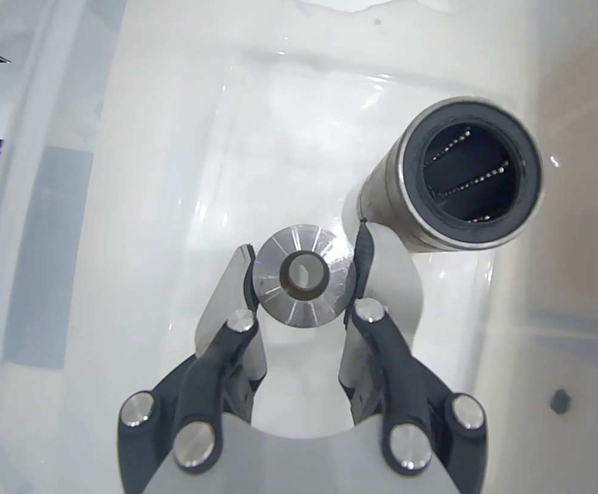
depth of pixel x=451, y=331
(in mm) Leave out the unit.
157
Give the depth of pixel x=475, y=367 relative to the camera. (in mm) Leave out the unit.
153
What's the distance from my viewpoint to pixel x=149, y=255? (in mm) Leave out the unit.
160
